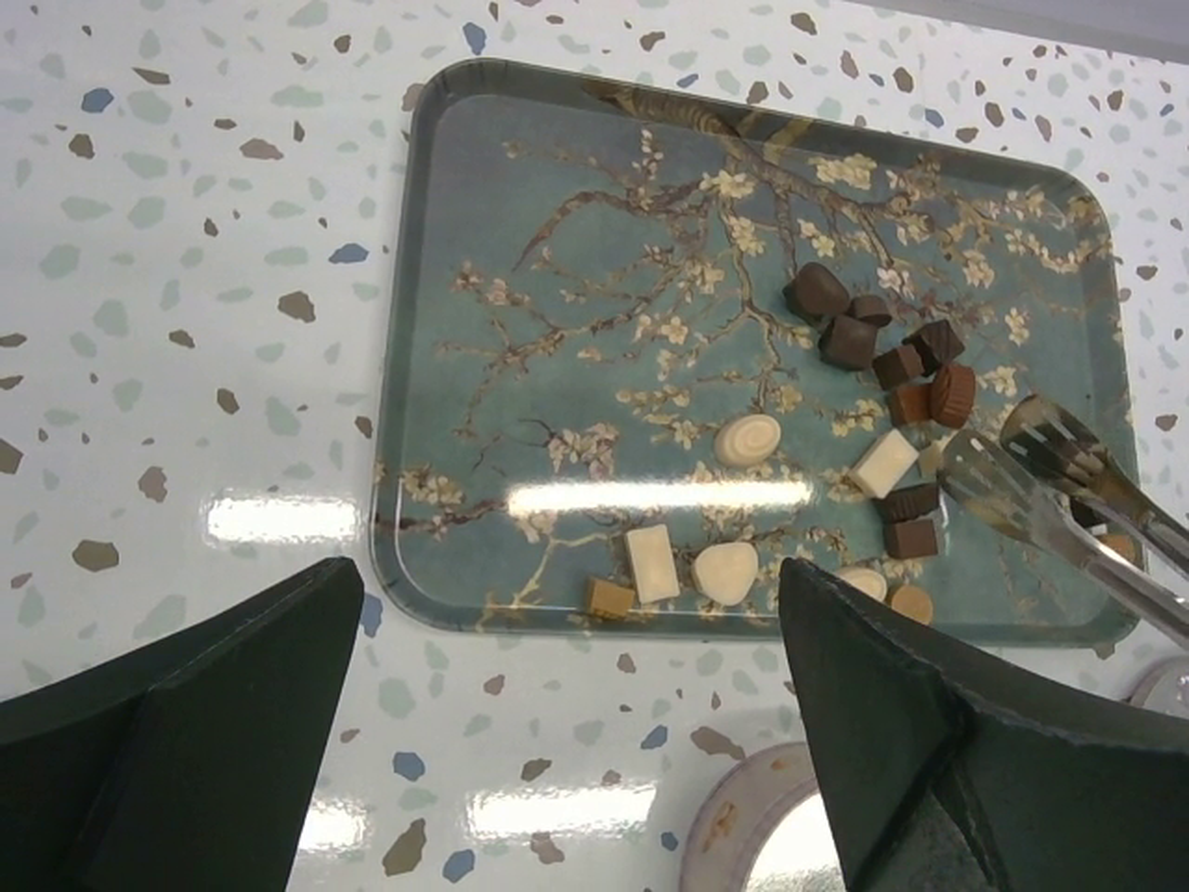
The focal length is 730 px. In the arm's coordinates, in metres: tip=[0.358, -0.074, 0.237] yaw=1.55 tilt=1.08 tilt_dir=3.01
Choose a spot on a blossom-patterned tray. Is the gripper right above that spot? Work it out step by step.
Blossom-patterned tray: pixel (604, 236)
Going straight down, the gripper lands at: (495, 599)
Offset right in the picture ≈ 0.054 m
Offset up in the picture ≈ 0.198 m
Picture right, in the arm's axes = (cos(yaw), sin(yaw)) = (cos(1.55), sin(1.55)) = (0.021, 1.000)
Picture up, in the arm's axes = (-sin(yaw), cos(yaw)) = (-1.000, 0.021)
Move = offset right × picture right + offset up × picture up = 0.054 × (0.021, 1.000) + 0.198 × (-1.000, 0.021) = (-0.197, 0.058) m
Goal = tip + move = (0.358, -0.074) + (-0.197, 0.058) = (0.161, -0.016) m
Length of the move = √((-0.197)² + 0.058²) = 0.205 m
Lined up (within 0.02 m)? 0.205 ≥ 0.02, so no
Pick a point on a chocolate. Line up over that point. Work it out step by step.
Chocolate: pixel (894, 367)
Going straight down, the gripper lands at: (495, 599)
Offset right in the picture ≈ 0.217 m
Offset up in the picture ≈ 0.128 m
Picture right, in the arm's axes = (cos(yaw), sin(yaw)) = (cos(1.55), sin(1.55)) = (0.021, 1.000)
Picture up, in the arm's axes = (-sin(yaw), cos(yaw)) = (-1.000, 0.021)
Move = offset right × picture right + offset up × picture up = 0.217 × (0.021, 1.000) + 0.128 × (-1.000, 0.021) = (-0.123, 0.220) m
Goal = tip + move = (0.358, -0.074) + (-0.123, 0.220) = (0.235, 0.146) m
Length of the move = √((-0.123)² + 0.220²) = 0.252 m
Lined up before moving (within 0.02 m)? 0.252 ≥ 0.02, so no
